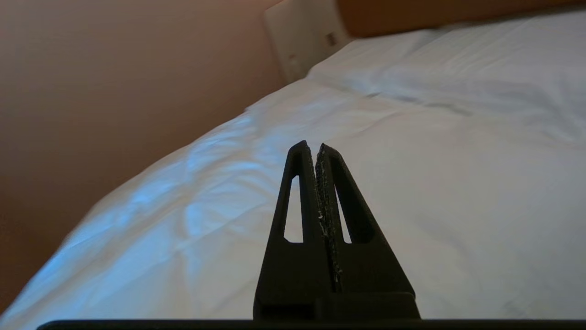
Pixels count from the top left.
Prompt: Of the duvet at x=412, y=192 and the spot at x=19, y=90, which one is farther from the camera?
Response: The spot at x=19, y=90.

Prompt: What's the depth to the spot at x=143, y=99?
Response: 2.305 metres.

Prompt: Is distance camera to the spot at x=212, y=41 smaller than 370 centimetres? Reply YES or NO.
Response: YES.

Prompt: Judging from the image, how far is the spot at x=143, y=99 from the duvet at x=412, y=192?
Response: 2.311 metres.

